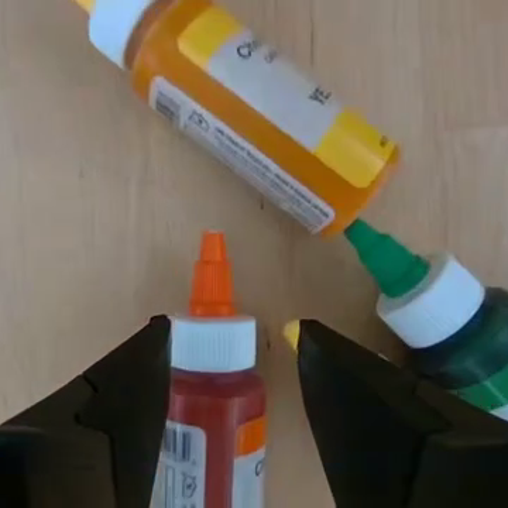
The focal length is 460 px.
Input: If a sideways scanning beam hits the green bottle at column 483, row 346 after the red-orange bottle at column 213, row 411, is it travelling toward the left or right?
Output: right
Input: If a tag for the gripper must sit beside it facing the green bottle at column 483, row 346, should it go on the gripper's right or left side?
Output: right
